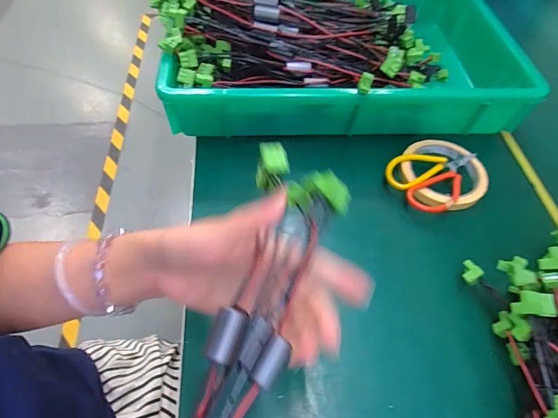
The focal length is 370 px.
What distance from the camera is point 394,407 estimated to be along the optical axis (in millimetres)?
289

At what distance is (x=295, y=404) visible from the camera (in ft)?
0.945

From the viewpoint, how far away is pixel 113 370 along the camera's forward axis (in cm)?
42.7

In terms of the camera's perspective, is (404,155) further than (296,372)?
Yes

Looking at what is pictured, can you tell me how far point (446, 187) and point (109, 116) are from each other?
1.750 metres

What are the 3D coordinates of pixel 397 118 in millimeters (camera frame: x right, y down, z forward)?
(140, -107, 437)

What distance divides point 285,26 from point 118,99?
1.657 metres

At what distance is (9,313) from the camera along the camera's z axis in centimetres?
30.3

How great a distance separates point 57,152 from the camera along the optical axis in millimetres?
1558

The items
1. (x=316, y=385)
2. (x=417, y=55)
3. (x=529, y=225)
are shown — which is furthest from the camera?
(x=417, y=55)

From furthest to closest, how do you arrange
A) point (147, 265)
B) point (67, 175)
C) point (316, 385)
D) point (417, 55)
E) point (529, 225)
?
point (67, 175) → point (417, 55) → point (529, 225) → point (316, 385) → point (147, 265)

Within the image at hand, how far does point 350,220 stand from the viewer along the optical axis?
1.320 ft

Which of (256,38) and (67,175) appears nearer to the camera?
(256,38)

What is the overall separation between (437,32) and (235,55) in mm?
419

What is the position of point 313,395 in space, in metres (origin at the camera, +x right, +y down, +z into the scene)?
(0.027, 0.147, 0.292)

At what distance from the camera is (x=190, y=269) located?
246 mm

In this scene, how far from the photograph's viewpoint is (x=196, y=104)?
1.294 ft

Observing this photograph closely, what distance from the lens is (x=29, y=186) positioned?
1.485 meters

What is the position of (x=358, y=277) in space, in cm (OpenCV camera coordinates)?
(5.3, 4.6, 24.9)

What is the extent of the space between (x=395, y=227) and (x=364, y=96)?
0.145 metres

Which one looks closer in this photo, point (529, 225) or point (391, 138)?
point (529, 225)

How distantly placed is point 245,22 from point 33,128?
1617 millimetres

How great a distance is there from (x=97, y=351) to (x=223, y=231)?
1.072ft
